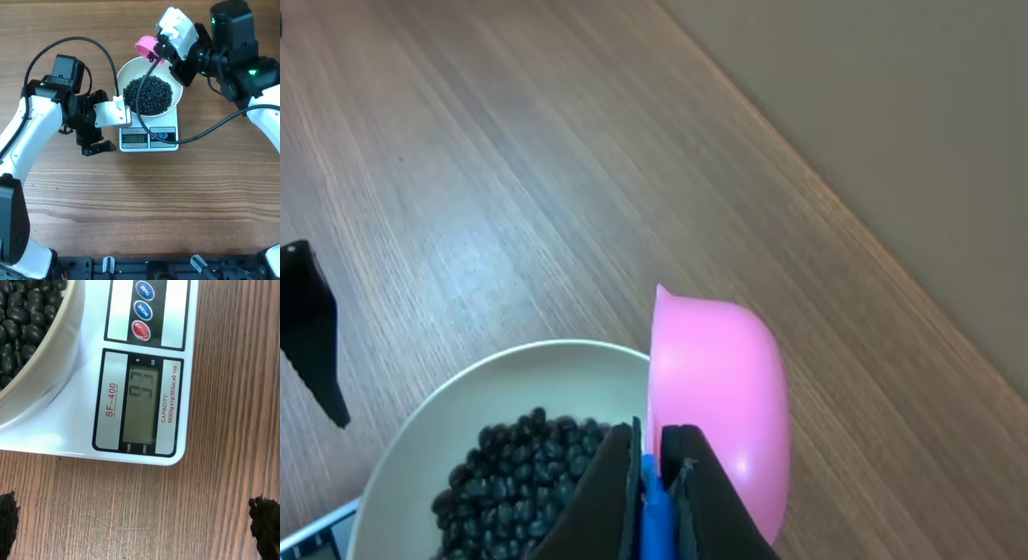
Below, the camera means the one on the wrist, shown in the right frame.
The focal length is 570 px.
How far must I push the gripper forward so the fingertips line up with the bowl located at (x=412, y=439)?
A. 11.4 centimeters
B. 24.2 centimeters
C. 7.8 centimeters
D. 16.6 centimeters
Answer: A.
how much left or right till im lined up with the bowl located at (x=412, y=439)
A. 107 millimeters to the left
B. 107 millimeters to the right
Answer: A.
